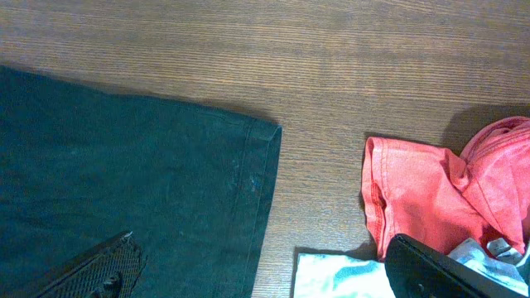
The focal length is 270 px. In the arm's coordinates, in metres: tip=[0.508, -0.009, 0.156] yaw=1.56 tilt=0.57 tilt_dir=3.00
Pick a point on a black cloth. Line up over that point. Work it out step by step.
Black cloth: at (155, 166)
Spot straight below the gripper: (249, 209)
Offset right in the image ≈ -0.087 m
Offset up in the image ≈ 0.038 m
Image right, in the arm's axes = (cos(yaw), sin(yaw)) = (cos(1.56), sin(1.56)) = (0.011, 1.000)
Image up, in the arm's axes = (-sin(yaw), cos(yaw)) = (-1.000, 0.011)
Move = offset right × image right + offset up × image up = -0.087 × (0.011, 1.000) + 0.038 × (-1.000, 0.011) = (-0.039, -0.087) m
Target = tip + move = (0.508, -0.009) + (-0.039, -0.087) = (0.469, -0.096) m
Length of the move = √((-0.039)² + (-0.087)²) = 0.095 m
Already lined up (within 0.02 m)? 0.095 ≥ 0.02, so no
